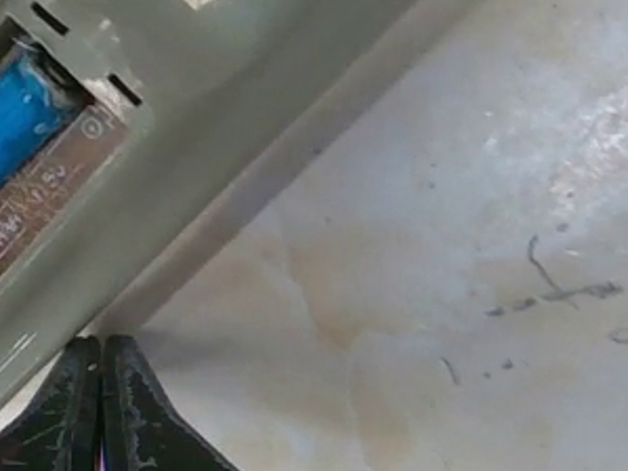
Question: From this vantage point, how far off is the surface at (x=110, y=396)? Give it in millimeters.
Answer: Depth: 112 millimeters.

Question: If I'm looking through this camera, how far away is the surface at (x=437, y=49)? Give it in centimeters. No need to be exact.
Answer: About 13 centimeters from the camera.

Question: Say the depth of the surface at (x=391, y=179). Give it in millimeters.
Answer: 132 millimeters, roughly.

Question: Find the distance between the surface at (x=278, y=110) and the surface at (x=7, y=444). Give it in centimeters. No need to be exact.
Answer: Around 5 centimeters.

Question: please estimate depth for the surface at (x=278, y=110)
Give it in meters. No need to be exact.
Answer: Close to 0.12 meters.

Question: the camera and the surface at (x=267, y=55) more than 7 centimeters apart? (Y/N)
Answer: Y

